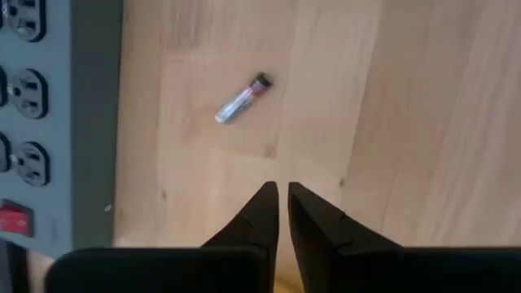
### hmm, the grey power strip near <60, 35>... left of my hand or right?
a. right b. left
b

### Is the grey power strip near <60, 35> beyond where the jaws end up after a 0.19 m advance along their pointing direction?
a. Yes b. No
b

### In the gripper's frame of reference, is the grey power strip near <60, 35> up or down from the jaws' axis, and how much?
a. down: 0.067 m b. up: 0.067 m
b

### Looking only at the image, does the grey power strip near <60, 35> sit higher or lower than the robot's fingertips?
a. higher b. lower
a

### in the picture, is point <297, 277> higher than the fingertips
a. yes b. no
b

